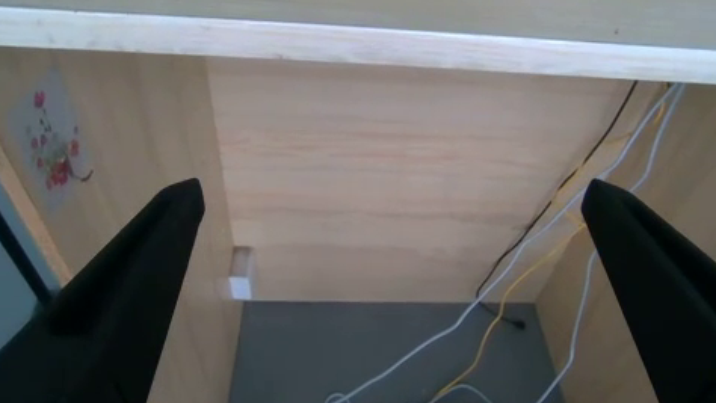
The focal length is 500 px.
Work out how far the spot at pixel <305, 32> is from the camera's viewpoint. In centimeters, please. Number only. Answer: 23.1
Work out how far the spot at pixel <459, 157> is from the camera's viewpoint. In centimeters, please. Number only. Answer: 90.4
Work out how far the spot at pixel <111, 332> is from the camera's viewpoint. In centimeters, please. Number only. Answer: 8.1
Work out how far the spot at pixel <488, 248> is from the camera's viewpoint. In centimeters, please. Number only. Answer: 108.7
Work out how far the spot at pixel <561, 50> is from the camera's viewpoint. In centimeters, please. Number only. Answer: 24.2
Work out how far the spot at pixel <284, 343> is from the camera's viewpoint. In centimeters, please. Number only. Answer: 111.4
